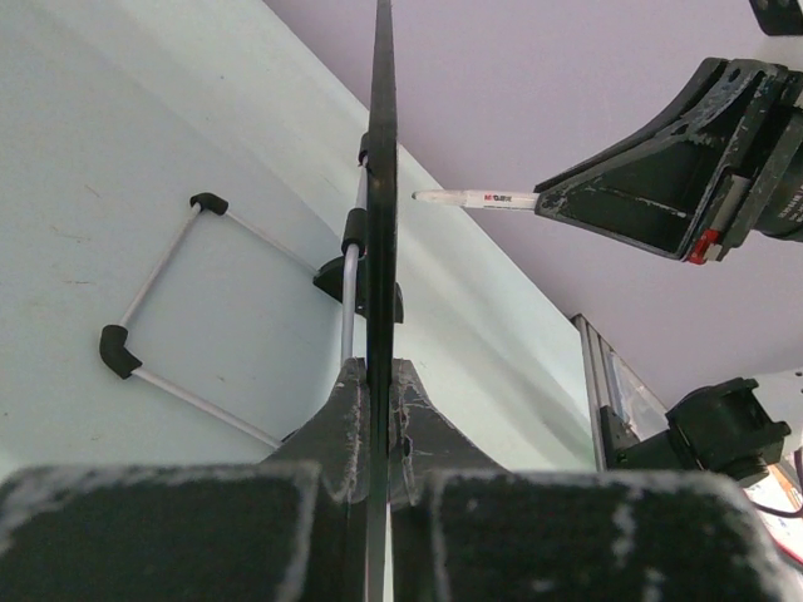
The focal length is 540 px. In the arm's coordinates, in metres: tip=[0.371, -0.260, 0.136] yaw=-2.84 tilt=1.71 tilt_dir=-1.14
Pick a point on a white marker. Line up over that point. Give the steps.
White marker: pixel (477, 200)
Going straight down, the gripper lands at: (164, 549)
Offset right in the image ≈ 0.071 m
Offset up in the image ≈ 0.184 m
Image right, in the arm's axes = (cos(yaw), sin(yaw)) = (cos(-2.84), sin(-2.84)) = (-0.955, -0.297)
Image up, in the arm's axes = (-sin(yaw), cos(yaw)) = (0.297, -0.955)
Move = offset right · image right + offset up · image up = 0.071 · (-0.955, -0.297) + 0.184 · (0.297, -0.955) = (-0.013, -0.197) m
Target = tip + move = (0.371, -0.260) + (-0.013, -0.197) = (0.358, -0.457) m
Length of the move = √((-0.013)² + (-0.197)²) = 0.197 m
Lined up before the move (within 0.02 m)? 0.197 ≥ 0.02, so no
